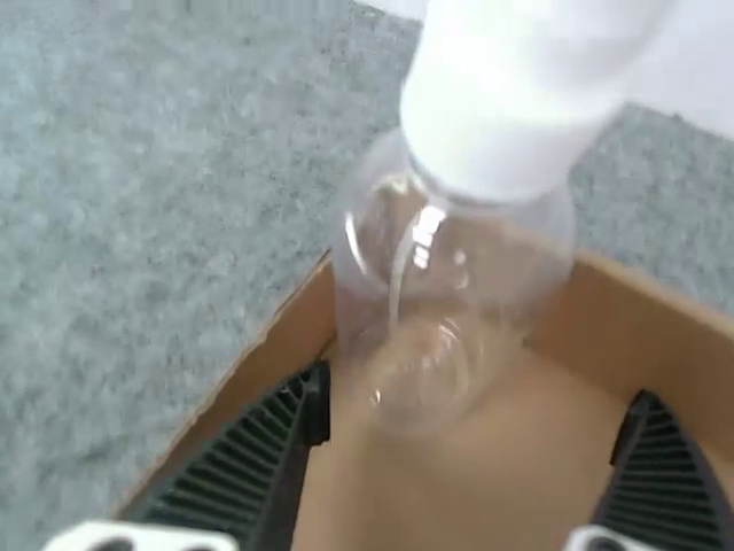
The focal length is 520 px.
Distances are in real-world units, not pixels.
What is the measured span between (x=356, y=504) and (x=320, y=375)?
0.06 metres

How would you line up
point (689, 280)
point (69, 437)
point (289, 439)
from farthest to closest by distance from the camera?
point (689, 280) > point (69, 437) > point (289, 439)

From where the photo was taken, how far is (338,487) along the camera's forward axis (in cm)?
15.2

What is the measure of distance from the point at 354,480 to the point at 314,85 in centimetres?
16.3

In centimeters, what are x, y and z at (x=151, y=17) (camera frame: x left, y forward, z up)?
(10.5, 24.1, 12.0)

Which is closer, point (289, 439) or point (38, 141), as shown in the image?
point (289, 439)

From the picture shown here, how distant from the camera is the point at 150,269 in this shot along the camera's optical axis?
6.95 inches

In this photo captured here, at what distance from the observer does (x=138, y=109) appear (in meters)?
0.21

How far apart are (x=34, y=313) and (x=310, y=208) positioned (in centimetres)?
9.7

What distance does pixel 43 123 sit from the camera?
8.13 inches

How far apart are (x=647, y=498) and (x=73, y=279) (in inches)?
6.83

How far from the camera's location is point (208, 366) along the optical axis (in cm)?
16.3

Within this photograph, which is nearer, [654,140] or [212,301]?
[212,301]

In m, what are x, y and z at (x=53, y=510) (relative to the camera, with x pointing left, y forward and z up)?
(0.089, 0.141, -0.064)

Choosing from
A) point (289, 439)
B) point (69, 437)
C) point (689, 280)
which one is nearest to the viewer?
point (289, 439)

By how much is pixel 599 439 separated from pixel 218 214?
14.9 centimetres

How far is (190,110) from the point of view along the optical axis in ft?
0.71

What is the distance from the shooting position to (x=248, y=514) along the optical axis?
0.271 feet

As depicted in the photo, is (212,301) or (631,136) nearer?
(212,301)

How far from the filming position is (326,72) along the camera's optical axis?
0.23 m

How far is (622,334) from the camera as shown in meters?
0.15

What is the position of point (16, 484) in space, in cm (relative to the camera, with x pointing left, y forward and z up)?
(10.0, 14.3, -5.8)
